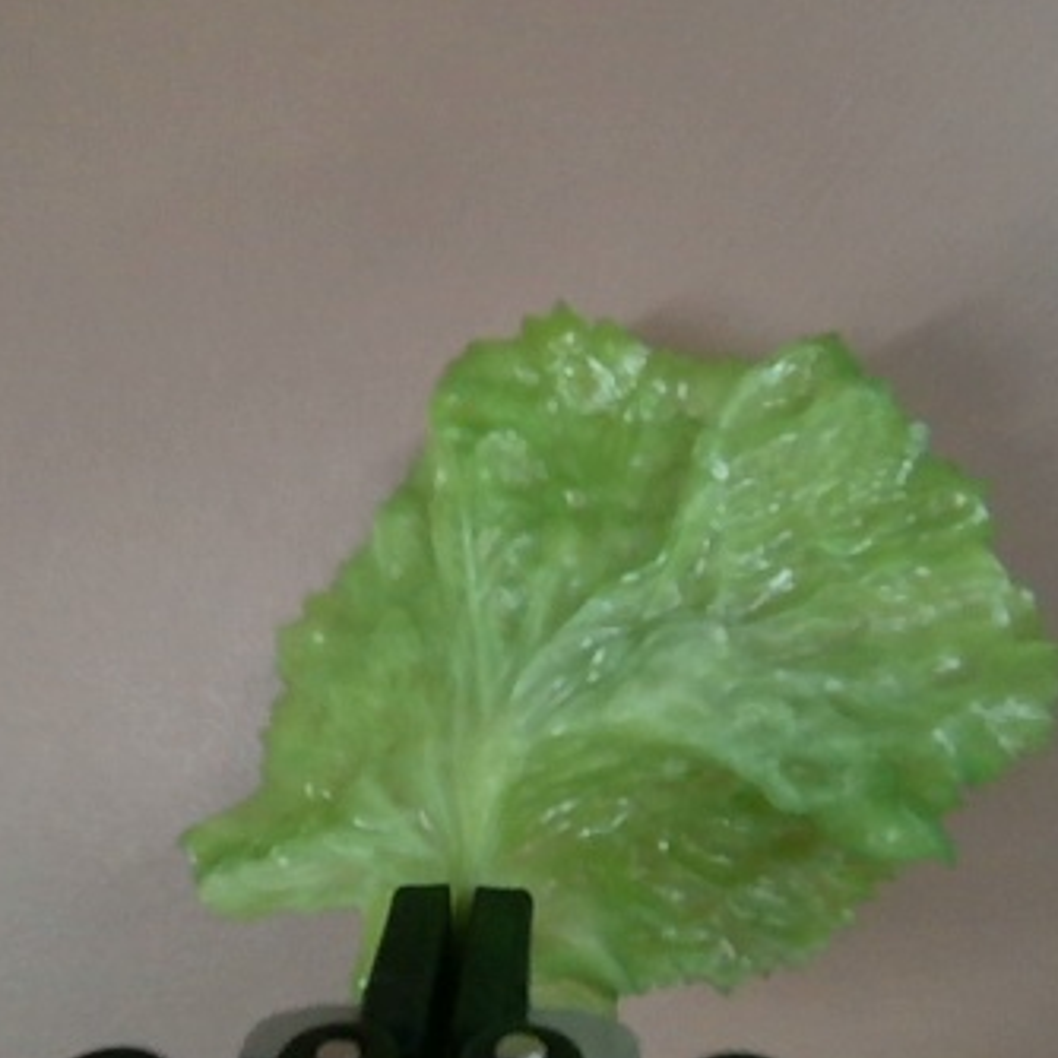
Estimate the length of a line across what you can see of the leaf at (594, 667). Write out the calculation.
Actual span ≈ 9.5 cm
Opposite edges: (370, 527), (909, 866)
Apparent span = √((909 − 370)² + (866 − 527)²) = 637 px
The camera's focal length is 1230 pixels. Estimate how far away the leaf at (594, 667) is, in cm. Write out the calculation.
Depth = focal length × actual span / apparent span = 1230 × 9.5 / 637 = 18.3 cm
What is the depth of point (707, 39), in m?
0.242
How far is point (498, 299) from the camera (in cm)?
25.1
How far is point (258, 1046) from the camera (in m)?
0.127
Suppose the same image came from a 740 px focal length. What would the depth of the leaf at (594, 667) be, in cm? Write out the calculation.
Depth = focal length × actual span / apparent span = 740 × 9.5 / 637 = 11.0 cm
